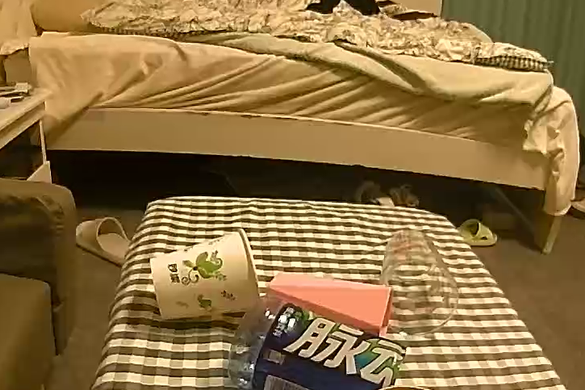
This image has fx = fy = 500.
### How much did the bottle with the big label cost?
Can't tell from the photo.

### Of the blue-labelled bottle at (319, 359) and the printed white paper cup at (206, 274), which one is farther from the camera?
The printed white paper cup.

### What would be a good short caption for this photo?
Tabletop clutter beside a bed

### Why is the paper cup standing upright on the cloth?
The paper cup isn't upright; it's lying on its side.

